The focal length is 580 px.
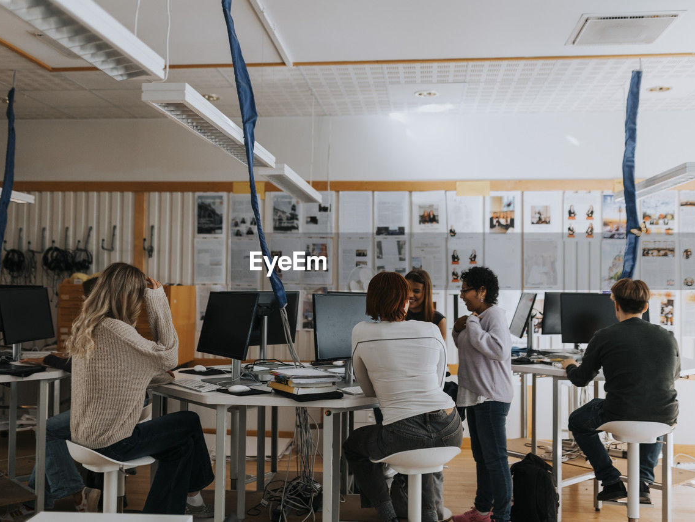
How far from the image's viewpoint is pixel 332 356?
330 centimetres

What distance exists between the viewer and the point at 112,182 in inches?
231

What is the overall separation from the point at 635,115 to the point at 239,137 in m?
2.82

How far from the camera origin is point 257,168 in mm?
3745

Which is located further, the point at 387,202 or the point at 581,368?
the point at 387,202

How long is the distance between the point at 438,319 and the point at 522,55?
1.98 meters

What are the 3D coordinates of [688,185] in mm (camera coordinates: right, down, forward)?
(3179, -706, 5370)

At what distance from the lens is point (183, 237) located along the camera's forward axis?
19.0ft

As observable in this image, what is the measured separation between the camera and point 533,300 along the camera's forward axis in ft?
14.8

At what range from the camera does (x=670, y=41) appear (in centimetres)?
385

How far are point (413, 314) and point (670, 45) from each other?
253 centimetres

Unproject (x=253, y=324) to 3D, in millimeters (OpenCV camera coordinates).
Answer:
(-566, 382, 3468)

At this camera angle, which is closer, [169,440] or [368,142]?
[169,440]

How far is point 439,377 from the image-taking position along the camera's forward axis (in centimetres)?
291

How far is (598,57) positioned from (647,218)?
6.46 ft

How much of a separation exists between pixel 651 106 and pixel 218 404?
4681 millimetres

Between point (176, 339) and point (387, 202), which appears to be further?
point (387, 202)

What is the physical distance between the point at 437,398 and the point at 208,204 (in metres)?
3.76

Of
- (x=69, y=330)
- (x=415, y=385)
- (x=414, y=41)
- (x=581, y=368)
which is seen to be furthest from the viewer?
(x=69, y=330)

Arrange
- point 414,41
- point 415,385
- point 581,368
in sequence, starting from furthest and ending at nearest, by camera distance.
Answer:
point 414,41 > point 581,368 > point 415,385

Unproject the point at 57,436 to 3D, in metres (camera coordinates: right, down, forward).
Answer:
(-1.68, 1.01, 3.35)

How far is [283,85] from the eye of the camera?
4.84 meters

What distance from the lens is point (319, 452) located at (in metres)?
4.78
